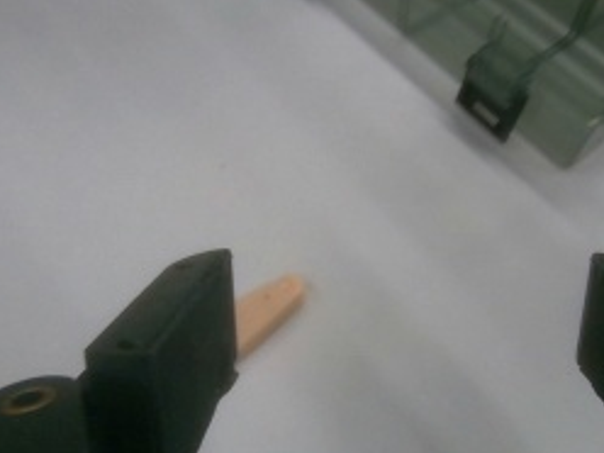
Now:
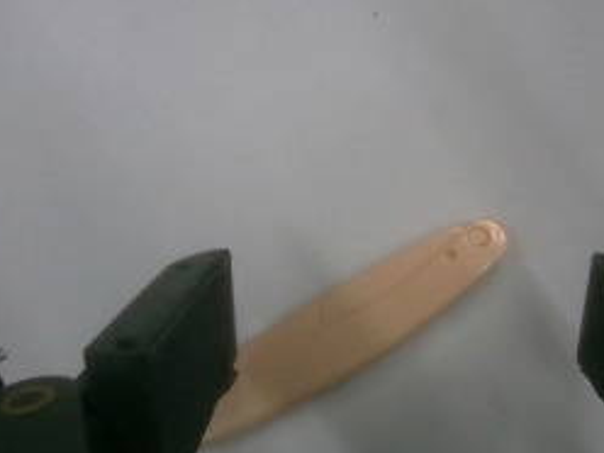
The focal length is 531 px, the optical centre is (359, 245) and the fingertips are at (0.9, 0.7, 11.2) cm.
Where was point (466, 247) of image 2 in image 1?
[277, 290]
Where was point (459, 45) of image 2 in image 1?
[274, 173]
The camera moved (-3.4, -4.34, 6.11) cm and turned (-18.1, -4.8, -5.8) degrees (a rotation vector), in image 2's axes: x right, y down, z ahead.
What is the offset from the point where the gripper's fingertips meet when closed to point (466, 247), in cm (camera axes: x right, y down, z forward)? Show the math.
In image 1: (277, 290)
Lens distortion: small
Corrected for the turn = (277, 290) rotated by (18.1, 4.8, 5.8) degrees = (325, 114)
Disparity in x = 325 − 466 = -141 px
Pixels from centre = 325 − 359 = -34 px
Depth = (focal length × move right − pixels from centre × move ahead) / disparity = (531 × (-3.4) − (-34) × 6.11) / (-141) = (-1805.4 − (-207.74)) / (-141) = -1597.66 / (-141) = 11.3 cm
Right of the camera = (x − centre x) × depth / focal length = (466 − 359) × 11.3 / 531 = 2.3 cm
Down from the camera = (y − centre y) × depth / focal length = (247 − 245) × 11.3 / 531 = 0.0 cm
Offset = (right, down, depth) − fingertips = (2.3, 0.0, 11.3) − (0.9, 0.7, 11.2) = (1.4, -0.7, 0.1) cm
Between the fingers? yes
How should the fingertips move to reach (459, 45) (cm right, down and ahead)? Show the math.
In image 1: (274, 173)
Lens distortion: small
Corrected for the turn = (274, 173) rotated by (18.1, 4.8, 5.8) degrees = (331, -17)
Disparity in x = 331 − 459 = -128 px
Pixels from centre = 331 − 359 = -28 px
Depth = (focal length × move right − pixels from centre × move ahead) / disparity = (531 × (-3.4) − (-28) × 6.11) / (-128) = (-1805.4 − (-171.08)) / (-128) = -1634.32 / (-128) = 12.8 cm
Right of the camera = (x − centre x) × depth / focal length = (459 − 359) × 12.8 / 531 = 2.4 cm
Down from the camera = (y − centre y) × depth / focal length = (45 − 245) × 12.8 / 531 = -4.8 cm
Offset = (right, down, depth) − fingertips = (2.4, -4.8, 12.8) − (0.9, 0.7, 11.2) = (1.5, -5.5, 1.6) cm
Between the fingers? no
